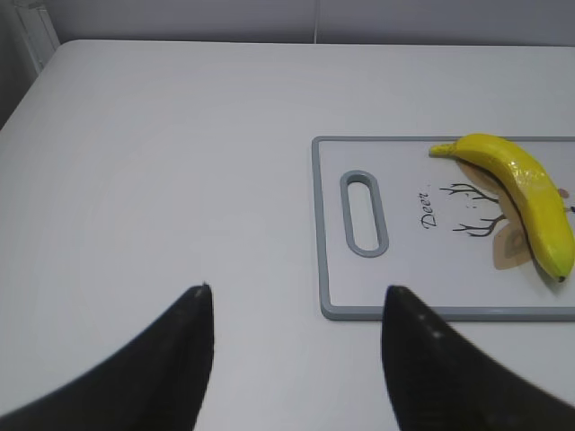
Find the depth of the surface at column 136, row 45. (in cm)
67.0 centimetres
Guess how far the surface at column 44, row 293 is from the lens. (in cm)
38.7 centimetres
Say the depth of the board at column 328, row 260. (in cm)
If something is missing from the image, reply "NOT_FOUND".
40.3 centimetres
